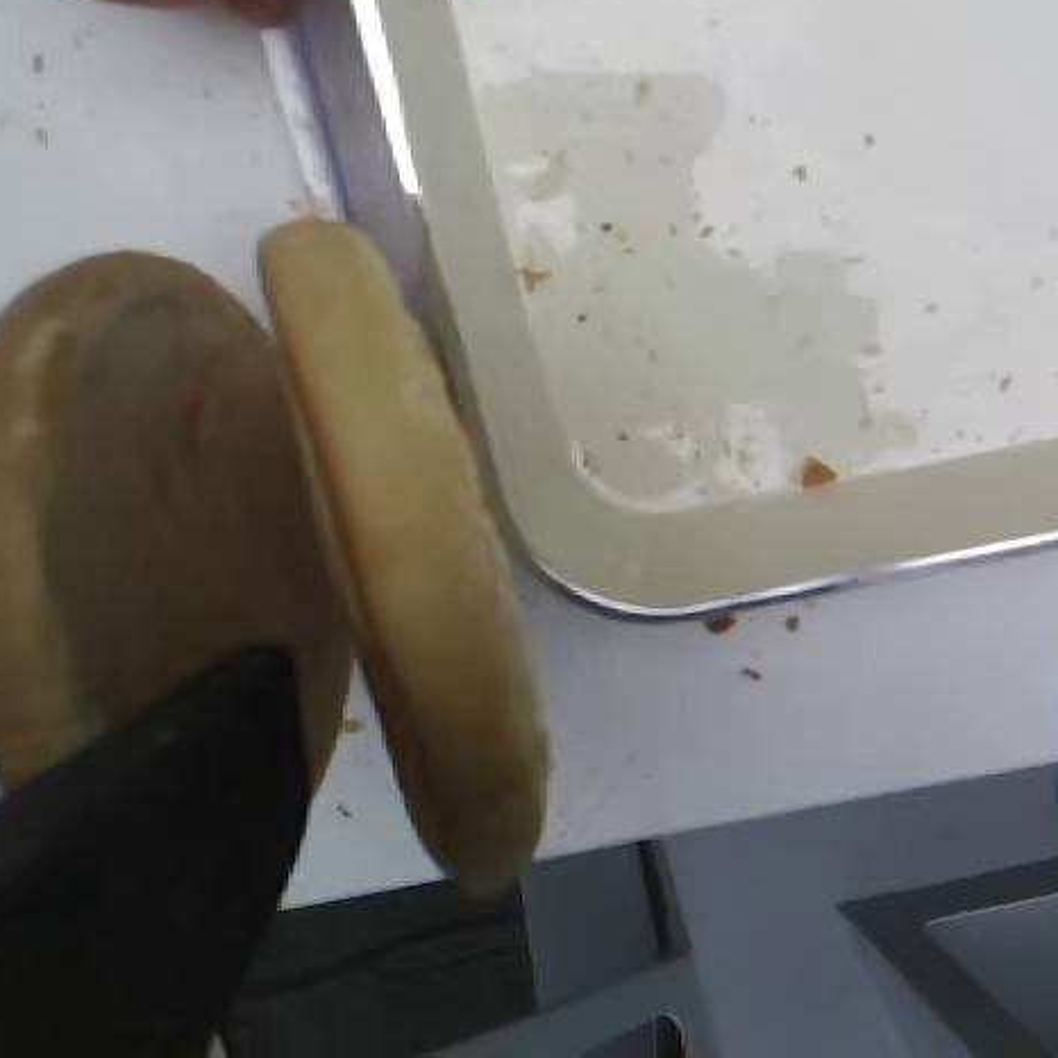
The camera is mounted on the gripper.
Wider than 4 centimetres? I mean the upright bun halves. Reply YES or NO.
NO.
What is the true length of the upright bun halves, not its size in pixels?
~7.9 centimetres.
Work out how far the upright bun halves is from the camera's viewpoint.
~11.2 centimetres.
